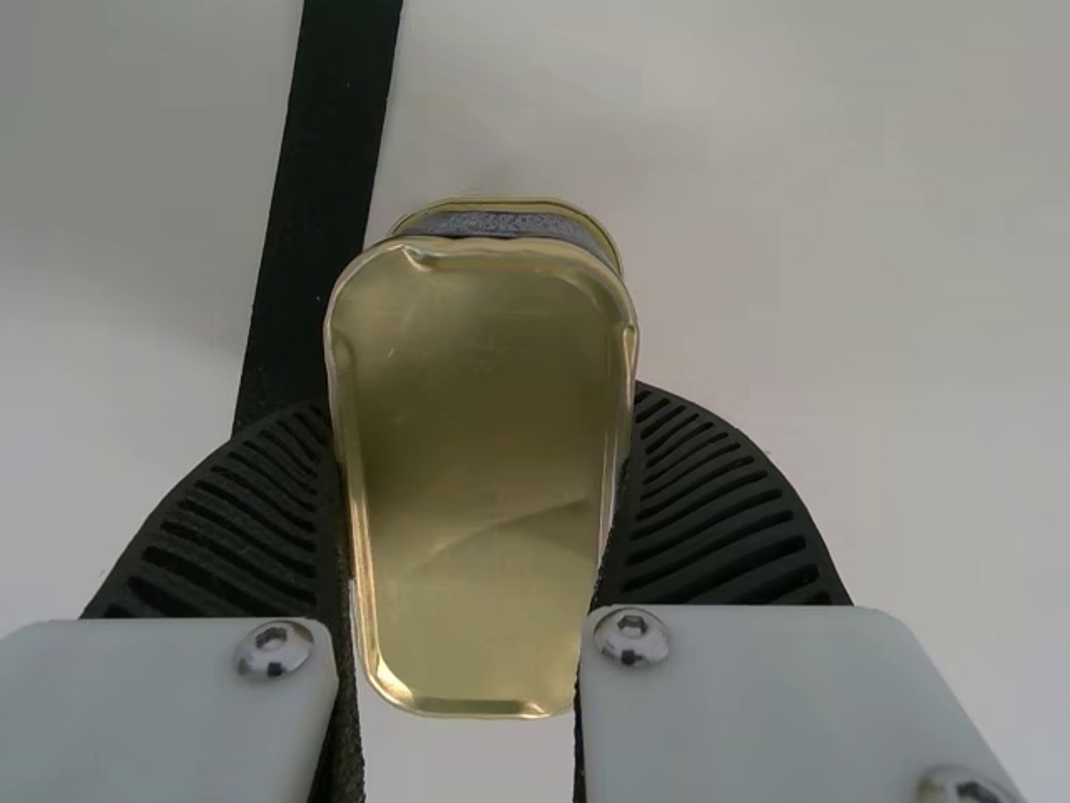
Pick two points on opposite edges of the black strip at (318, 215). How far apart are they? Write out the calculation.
Physical size ≈ 2.4 cm
Edges: (271, 208), (365, 223)
Size in pixels = √((365 − 271)² + (223 − 208)²) = 95 px
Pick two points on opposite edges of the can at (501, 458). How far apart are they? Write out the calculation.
Physical size ≈ 4.4 cm
Edges: (338, 458), (622, 458)
Size in pixels = 622 − 338 = 284 px
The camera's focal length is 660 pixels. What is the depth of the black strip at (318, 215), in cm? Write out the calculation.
Depth = focal length × physical size ÷ size in pixels = 660 × 2.4 ÷ 95 = 16.7 cm
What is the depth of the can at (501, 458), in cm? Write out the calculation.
Depth = focal length × physical size ÷ size in pixels = 660 × 4.4 ÷ 284 = 10.2 cm
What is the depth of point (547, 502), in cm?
10.4
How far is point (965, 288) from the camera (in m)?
0.20
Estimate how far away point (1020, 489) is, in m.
0.21
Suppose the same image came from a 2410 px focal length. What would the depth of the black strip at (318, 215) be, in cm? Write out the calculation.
Depth = focal length × physical size ÷ size in pixels = 2410 × 2.4 ÷ 95 = 60.9 cm
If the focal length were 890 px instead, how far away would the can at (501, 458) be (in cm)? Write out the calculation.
Depth = focal length × physical size ÷ size in pixels = 890 × 4.4 ÷ 284 = 13.8 cm
